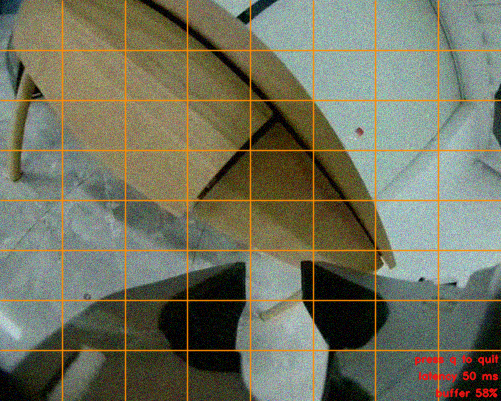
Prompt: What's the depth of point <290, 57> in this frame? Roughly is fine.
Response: roughly 25 in

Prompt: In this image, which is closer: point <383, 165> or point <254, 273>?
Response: point <254, 273>

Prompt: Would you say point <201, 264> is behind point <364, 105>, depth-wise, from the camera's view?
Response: no

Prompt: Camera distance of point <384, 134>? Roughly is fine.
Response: roughly 31 in

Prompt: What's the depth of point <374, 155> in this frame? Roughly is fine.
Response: roughly 35 in

